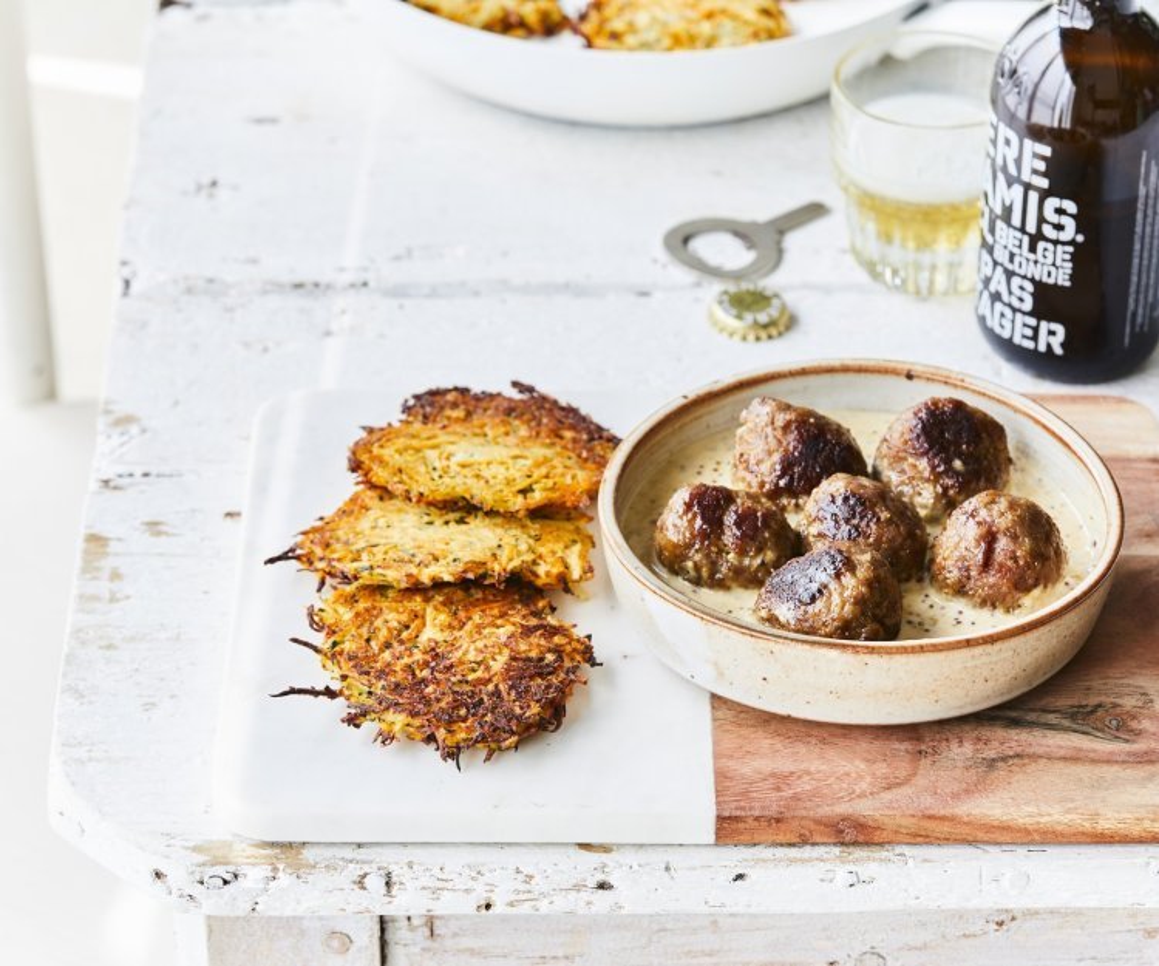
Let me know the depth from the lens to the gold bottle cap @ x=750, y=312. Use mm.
1076 millimetres.

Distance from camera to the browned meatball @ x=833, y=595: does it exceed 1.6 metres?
No.

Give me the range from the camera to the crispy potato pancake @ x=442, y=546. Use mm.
895 millimetres.

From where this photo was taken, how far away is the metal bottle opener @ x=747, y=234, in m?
1.139 metres.

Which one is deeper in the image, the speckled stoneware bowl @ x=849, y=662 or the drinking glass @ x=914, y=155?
The drinking glass.

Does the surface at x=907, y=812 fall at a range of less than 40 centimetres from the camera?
No.

